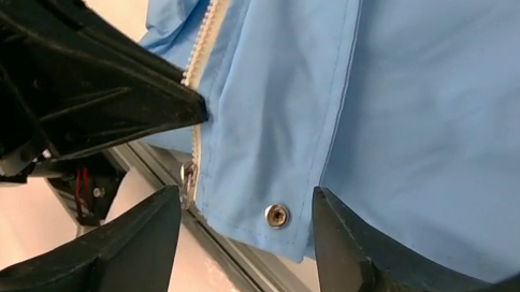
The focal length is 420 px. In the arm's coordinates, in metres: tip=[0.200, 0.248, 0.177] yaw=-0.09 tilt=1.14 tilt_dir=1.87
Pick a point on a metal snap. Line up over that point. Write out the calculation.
Metal snap: at (276, 214)
Where the gripper would land: (402, 197)
Offset right in the image ≈ -0.018 m
Offset up in the image ≈ -0.008 m
Image right, in the arm's axes = (cos(yaw), sin(yaw)) = (cos(-0.09), sin(-0.09)) = (0.996, -0.090)
Image up, in the arm's axes = (-sin(yaw), cos(yaw)) = (0.090, 0.996)
Move = offset right * image right + offset up * image up = -0.018 * (0.996, -0.090) + (-0.008) * (0.090, 0.996) = (-0.019, -0.006) m
Target = tip + move = (0.200, 0.248) + (-0.019, -0.006) = (0.181, 0.242) m
Length of the move = sqrt((-0.019)^2 + (-0.006)^2) = 0.01992 m
Lined up before moving (within 0.02 m)? 0.01992 < 0.02, so yes
